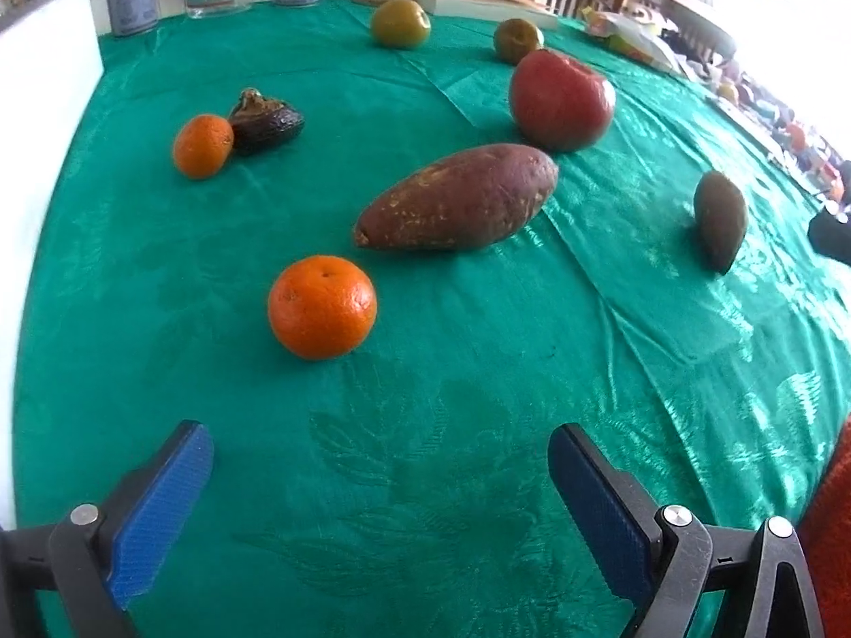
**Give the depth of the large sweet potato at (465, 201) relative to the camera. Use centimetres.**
About 14.7 centimetres from the camera.

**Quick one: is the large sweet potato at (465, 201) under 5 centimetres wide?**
Yes.

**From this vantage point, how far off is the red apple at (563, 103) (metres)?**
Somewhere near 0.200 metres.

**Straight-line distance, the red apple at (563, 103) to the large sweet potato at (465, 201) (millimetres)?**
Just about 118 millimetres.

